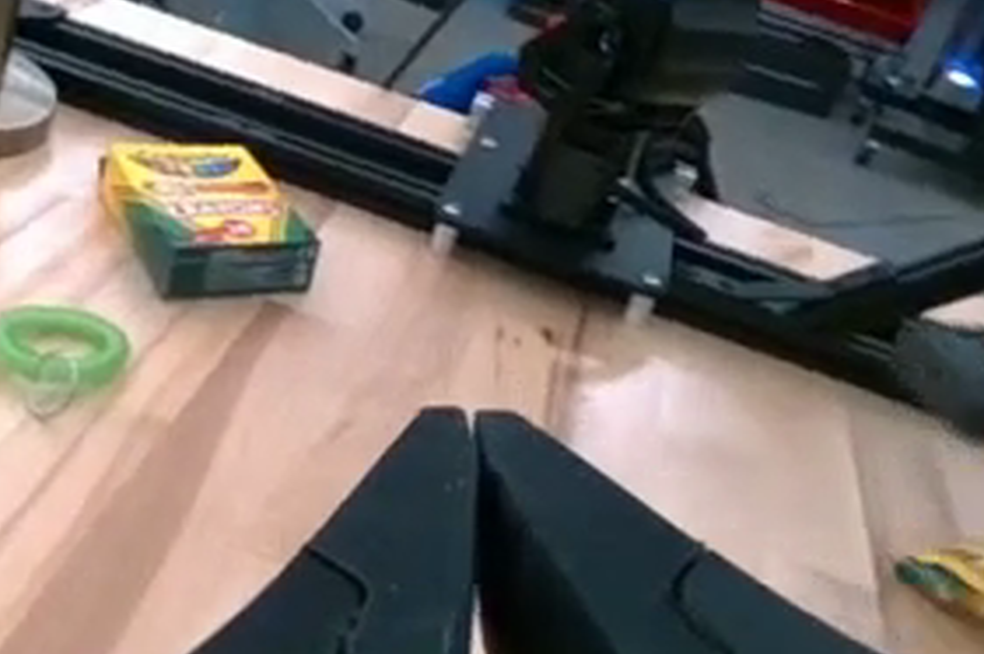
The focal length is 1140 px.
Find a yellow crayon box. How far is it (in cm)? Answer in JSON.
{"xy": [190, 194], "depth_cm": 52.6}
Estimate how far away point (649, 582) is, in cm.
7.0
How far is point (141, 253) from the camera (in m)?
0.51
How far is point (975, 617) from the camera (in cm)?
44.3
